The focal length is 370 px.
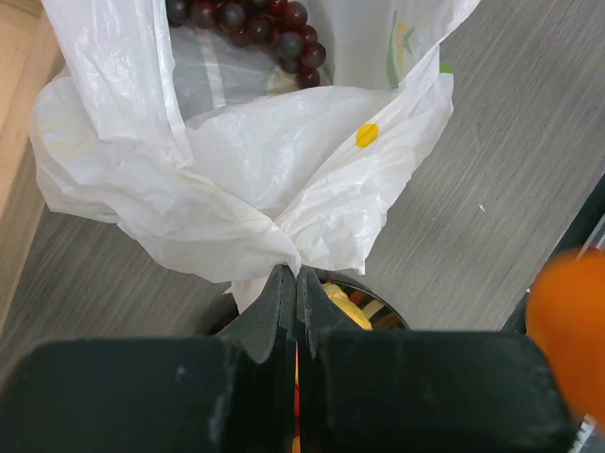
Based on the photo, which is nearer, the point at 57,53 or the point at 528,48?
the point at 57,53

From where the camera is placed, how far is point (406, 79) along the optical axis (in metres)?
0.172

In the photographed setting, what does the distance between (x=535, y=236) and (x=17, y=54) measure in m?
0.494

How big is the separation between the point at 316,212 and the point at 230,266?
4.3 centimetres

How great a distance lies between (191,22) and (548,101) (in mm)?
346

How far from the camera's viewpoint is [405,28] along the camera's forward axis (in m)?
0.182

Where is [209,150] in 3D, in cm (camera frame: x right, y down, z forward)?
(-4.0, -3.3, 15.8)

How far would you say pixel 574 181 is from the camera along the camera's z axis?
384mm

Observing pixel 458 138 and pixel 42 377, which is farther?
pixel 458 138

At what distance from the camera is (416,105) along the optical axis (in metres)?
0.177

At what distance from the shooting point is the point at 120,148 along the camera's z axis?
152 millimetres

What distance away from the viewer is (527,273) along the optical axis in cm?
38.5

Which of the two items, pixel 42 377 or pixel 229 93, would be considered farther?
pixel 229 93

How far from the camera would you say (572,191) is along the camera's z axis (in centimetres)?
38.5

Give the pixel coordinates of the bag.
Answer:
(236, 189)

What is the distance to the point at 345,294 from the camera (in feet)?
1.028

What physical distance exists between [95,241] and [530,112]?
1.398 ft

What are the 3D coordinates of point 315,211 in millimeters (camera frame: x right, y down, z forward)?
(5, -7, 157)
